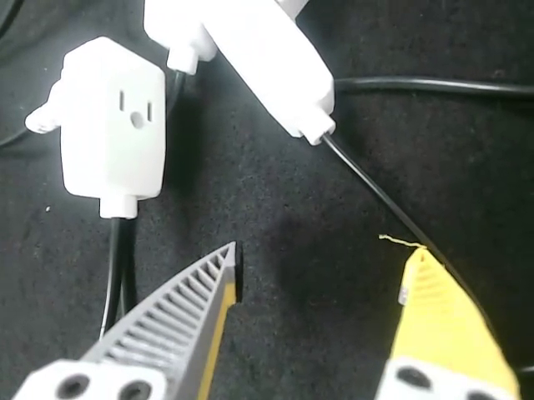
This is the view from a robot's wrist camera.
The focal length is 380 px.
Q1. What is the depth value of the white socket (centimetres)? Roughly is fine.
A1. 12

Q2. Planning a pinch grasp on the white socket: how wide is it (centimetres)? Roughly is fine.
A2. 5

